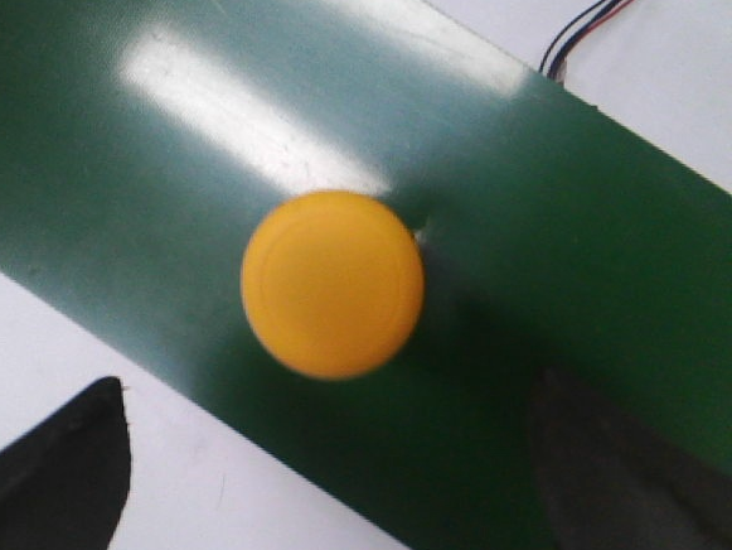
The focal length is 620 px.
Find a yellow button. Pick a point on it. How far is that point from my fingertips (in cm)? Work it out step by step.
Where the fingertips would meet: pixel (340, 420), depth ≈ 11.7 cm
Yellow button: pixel (333, 271), depth ≈ 12.5 cm
Forward = object depth − fingertip depth = 12.5 − 11.7 = 0.8 cm
Right of the fingertips ≈ -0.1 cm
Down from the fingertips ≈ -2.8 cm
Distance = √(forward² + right² + down²) = √(0.8² + (-0.1)² + (-2.8)²) = 2.9 cm
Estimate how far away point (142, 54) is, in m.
0.203
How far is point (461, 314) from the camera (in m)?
0.200
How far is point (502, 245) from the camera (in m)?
0.197
